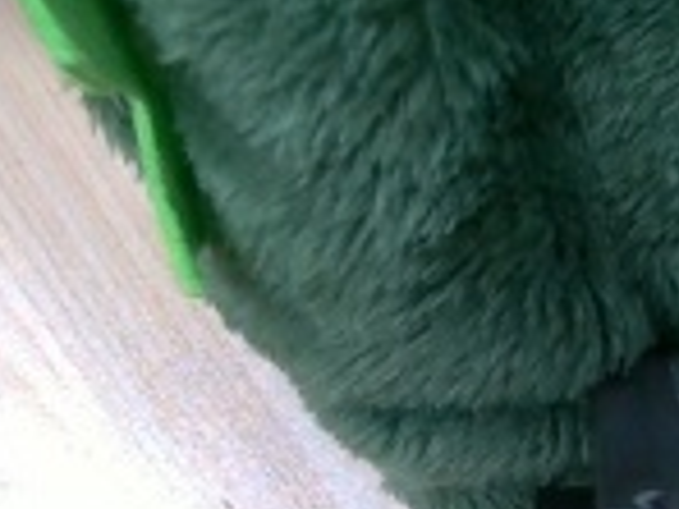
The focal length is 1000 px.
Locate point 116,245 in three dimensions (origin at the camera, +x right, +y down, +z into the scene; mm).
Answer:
(-32, -1, 163)

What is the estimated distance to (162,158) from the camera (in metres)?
0.077

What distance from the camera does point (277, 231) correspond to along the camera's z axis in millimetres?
75

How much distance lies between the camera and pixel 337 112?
0.268ft

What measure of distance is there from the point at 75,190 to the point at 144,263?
2.1 cm

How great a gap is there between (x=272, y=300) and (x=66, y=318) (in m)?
0.084

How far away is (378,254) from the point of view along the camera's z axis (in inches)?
3.18

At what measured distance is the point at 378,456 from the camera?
0.293 ft

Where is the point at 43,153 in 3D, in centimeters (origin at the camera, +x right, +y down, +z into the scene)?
(-4.6, -1.6, 17.8)

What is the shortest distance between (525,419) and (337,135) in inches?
1.10

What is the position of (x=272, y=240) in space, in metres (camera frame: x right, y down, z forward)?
(-0.004, -0.001, 0.076)

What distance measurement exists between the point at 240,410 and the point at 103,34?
77 mm

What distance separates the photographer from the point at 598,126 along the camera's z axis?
0.292 feet

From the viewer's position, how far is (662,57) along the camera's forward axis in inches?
3.37

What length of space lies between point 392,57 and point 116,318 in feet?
0.286

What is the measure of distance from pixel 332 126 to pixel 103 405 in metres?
0.080

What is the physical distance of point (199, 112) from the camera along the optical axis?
0.242ft

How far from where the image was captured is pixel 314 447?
13.2 centimetres
